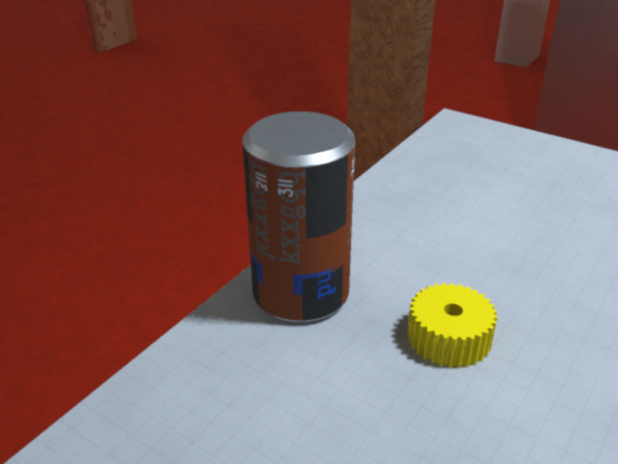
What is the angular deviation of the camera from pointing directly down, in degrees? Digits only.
56
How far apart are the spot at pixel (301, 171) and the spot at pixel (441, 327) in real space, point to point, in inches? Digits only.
5
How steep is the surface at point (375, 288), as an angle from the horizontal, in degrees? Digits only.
0
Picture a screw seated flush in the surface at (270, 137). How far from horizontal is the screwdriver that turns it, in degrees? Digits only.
90
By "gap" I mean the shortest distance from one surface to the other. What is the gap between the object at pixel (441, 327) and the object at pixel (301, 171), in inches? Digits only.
2
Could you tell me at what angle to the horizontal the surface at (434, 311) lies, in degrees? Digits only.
0
